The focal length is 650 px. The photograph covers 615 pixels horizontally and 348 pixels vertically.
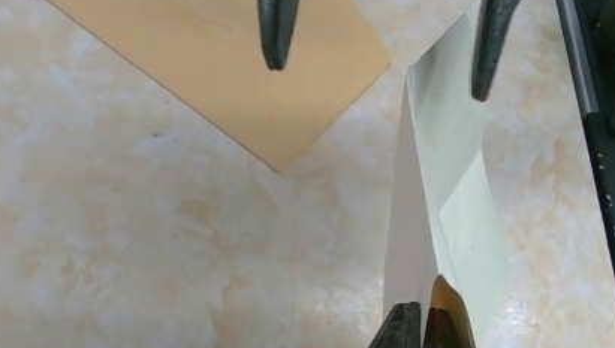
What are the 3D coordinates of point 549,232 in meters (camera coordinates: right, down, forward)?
(0.166, 0.039, 0.424)

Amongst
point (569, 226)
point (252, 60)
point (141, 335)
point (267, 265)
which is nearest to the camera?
point (141, 335)

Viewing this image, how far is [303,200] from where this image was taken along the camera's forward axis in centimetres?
41.7

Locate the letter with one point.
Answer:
[445,205]

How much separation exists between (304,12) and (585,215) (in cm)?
25.3

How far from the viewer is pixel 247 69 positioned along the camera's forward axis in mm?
465

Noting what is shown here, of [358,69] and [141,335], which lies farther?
[358,69]

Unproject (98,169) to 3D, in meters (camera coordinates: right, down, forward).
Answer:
(-0.122, -0.001, 0.414)

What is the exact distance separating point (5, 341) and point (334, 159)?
0.214m

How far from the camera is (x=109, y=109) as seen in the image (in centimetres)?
43.7

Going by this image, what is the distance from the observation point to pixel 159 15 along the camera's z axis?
0.480 m

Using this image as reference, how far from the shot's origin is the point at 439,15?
20.22 inches

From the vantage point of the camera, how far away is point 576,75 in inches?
19.82

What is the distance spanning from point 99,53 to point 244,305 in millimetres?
198

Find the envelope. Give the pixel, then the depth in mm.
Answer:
(207, 18), 484 mm

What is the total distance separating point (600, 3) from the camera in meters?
0.517

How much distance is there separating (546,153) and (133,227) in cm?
28.5

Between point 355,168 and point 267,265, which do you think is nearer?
point 267,265

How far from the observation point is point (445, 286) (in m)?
0.130
